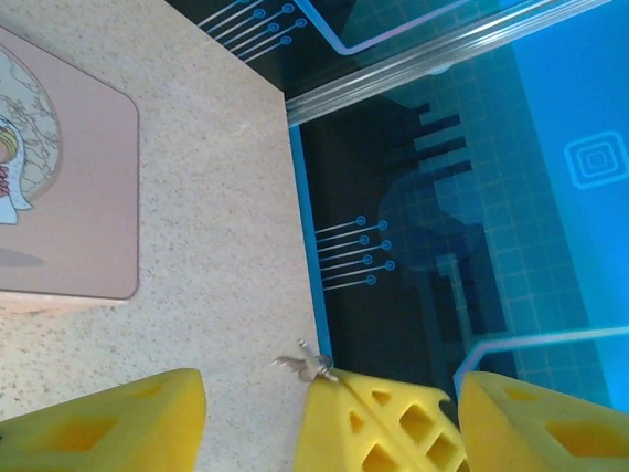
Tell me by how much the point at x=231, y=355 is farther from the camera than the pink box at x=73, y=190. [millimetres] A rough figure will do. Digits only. 230
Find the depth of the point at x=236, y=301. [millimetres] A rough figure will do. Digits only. 566
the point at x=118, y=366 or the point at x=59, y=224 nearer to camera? point at x=59, y=224
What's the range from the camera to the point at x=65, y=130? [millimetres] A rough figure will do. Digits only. 306
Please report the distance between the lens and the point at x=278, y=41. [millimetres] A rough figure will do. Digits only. 694
